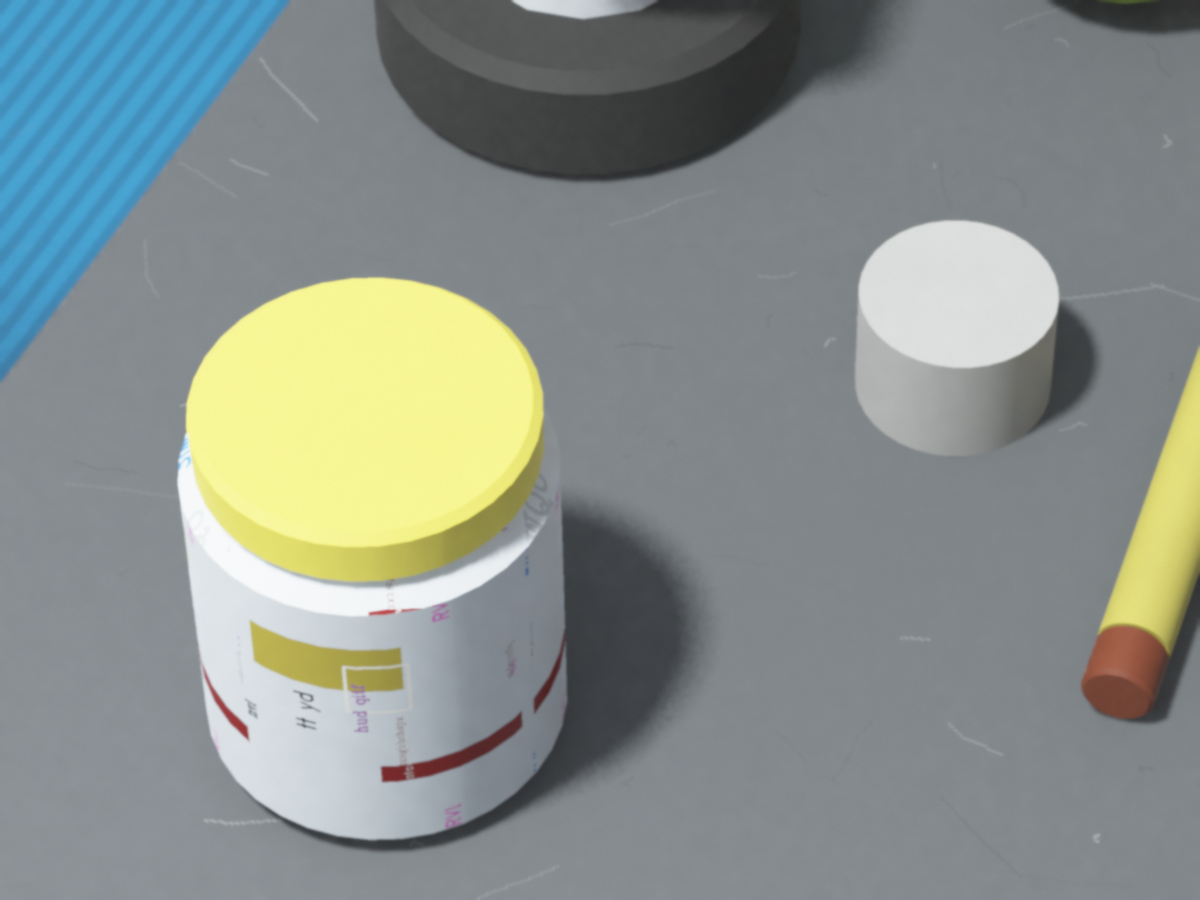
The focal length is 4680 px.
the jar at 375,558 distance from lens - 931 mm.
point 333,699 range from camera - 962 mm.
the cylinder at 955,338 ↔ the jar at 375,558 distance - 183 mm.
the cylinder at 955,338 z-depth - 1056 mm.
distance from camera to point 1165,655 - 1021 mm.
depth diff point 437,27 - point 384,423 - 171 mm.
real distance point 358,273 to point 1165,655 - 221 mm.
